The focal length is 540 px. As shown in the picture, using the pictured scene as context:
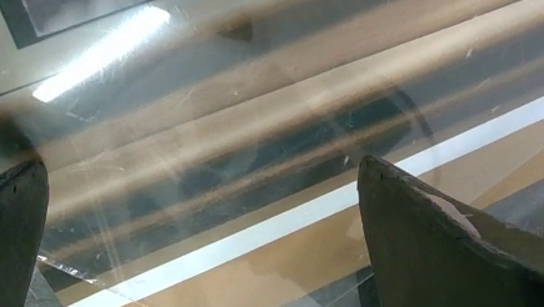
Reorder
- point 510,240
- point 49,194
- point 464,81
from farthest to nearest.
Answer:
point 464,81, point 49,194, point 510,240

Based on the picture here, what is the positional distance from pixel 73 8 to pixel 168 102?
4.2 centimetres

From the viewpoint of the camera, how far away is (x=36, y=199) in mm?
135

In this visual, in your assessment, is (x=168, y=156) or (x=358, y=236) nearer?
(x=168, y=156)

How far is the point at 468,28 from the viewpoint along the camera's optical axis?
19.7 cm

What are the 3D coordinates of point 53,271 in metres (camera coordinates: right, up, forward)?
(-0.074, -0.040, 0.179)

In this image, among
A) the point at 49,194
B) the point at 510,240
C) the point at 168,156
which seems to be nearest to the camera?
the point at 510,240

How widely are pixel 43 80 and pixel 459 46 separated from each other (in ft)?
0.480

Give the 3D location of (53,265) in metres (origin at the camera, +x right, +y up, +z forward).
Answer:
(-0.074, -0.038, 0.177)

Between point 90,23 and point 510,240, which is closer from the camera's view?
point 510,240

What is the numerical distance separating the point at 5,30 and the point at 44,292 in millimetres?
110

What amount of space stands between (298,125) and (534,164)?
6.94 inches

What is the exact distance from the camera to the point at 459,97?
226 millimetres

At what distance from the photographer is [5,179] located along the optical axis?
11.8cm

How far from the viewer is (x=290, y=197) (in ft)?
0.710

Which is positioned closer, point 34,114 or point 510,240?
point 510,240

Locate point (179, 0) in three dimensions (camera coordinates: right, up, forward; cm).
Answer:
(-2.3, 3.8, 13.1)

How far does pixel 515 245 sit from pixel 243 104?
0.305 ft

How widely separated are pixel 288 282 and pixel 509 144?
12.6 centimetres

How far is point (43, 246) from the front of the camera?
16.8 cm

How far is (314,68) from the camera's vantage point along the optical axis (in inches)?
6.75

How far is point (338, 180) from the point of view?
225mm

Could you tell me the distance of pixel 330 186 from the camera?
0.738 feet
